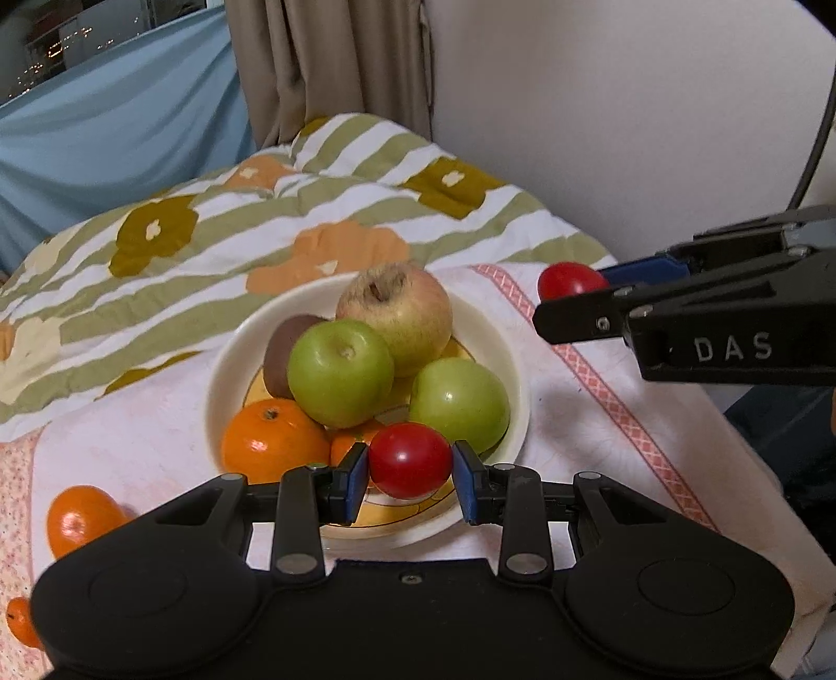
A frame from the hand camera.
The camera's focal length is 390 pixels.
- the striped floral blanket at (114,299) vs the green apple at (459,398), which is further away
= striped floral blanket
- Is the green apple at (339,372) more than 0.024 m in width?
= yes
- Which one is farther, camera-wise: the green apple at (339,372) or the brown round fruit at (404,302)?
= brown round fruit
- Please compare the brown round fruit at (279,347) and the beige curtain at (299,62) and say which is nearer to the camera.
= brown round fruit
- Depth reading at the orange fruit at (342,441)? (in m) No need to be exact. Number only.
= 0.20
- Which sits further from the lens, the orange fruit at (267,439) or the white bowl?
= white bowl
